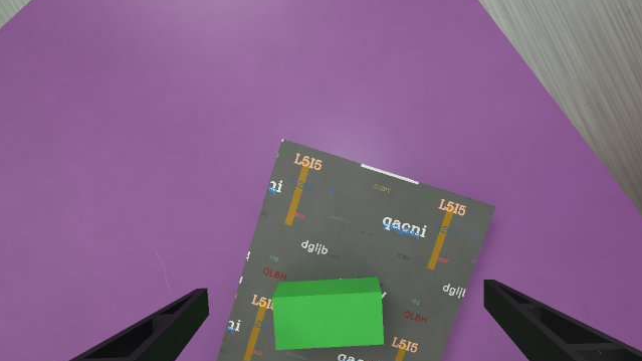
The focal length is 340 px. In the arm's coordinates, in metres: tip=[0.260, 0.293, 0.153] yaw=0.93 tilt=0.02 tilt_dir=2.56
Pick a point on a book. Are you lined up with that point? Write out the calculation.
Book: pixel (340, 241)
Where the gripper would land: (344, 254)
Offset right in the image ≈ -0.003 m
Offset up in the image ≈ 0.007 m
Image right, in the arm's axes = (cos(yaw), sin(yaw)) = (cos(0.93), sin(0.93)) = (0.598, 0.802)
Image up, in the arm's axes = (-sin(yaw), cos(yaw)) = (-0.802, 0.598)
Move = offset right × image right + offset up × image up = -0.003 × (0.598, 0.802) + 0.007 × (-0.802, 0.598) = (-0.007, 0.002) m
New position = tip + move = (0.260, 0.293) + (-0.007, 0.002) = (0.253, 0.295) m
Distance to move = √((-0.007)² + 0.002²) = 0.007 m
Lined up (within 0.02 m)? 0.007 < 0.02, so yes
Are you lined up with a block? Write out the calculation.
Block: pixel (328, 314)
Where the gripper would land: (344, 254)
Offset right in the image ≈ -0.009 m
Offset up in the image ≈ -0.023 m
Image right, in the arm's axes = (cos(yaw), sin(yaw)) = (cos(0.93), sin(0.93)) = (0.598, 0.802)
Image up, in the arm's axes = (-sin(yaw), cos(yaw)) = (-0.802, 0.598)
Move = offset right × image right + offset up × image up = -0.009 × (0.598, 0.802) + (-0.023) × (-0.802, 0.598) = (0.013, -0.021) m
New position = tip + move = (0.260, 0.293) + (0.013, -0.021) = (0.273, 0.272) m
Distance to move = √(0.013² + (-0.021)²) = 0.025 m
Lined up (within 0.02 m)? 0.025 ≥ 0.02, so no
